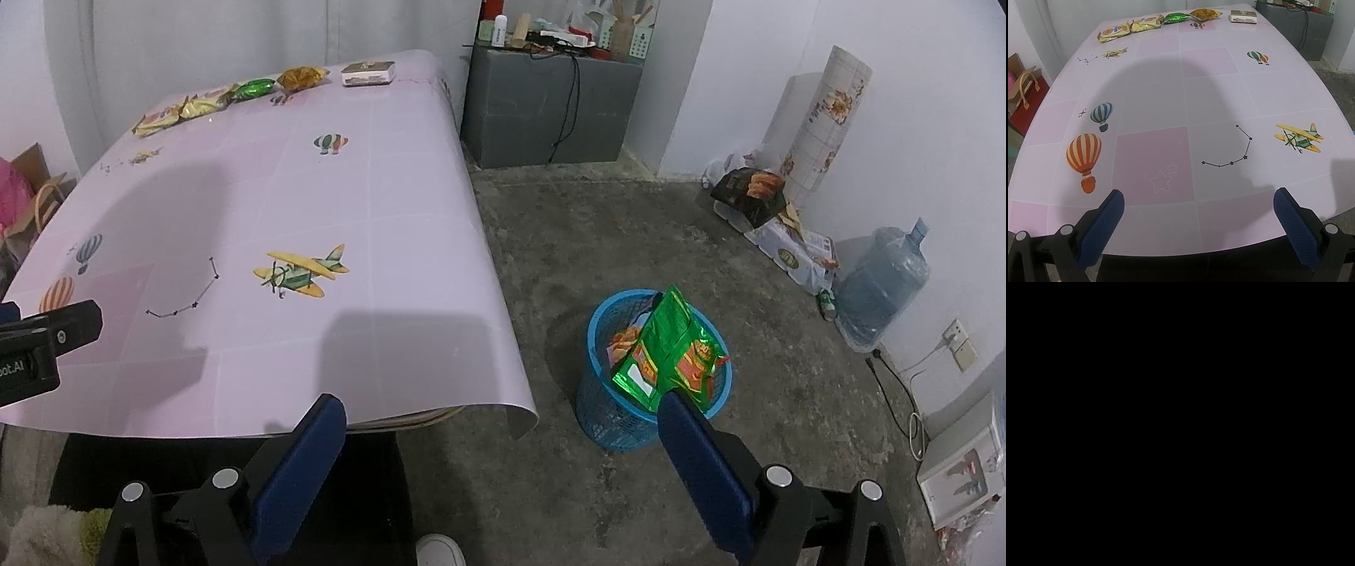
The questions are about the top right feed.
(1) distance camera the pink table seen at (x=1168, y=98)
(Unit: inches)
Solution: Looks like 10.6in.
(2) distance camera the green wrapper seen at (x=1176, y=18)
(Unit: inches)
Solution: Looks like 17.3in.
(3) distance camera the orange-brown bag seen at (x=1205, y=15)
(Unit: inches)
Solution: Looks like 16.4in.
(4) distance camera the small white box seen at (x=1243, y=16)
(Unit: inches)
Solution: Looks like 16.0in.
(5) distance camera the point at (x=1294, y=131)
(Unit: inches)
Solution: Looks like 8.3in.
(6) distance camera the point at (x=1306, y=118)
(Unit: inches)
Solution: Looks like 8.7in.
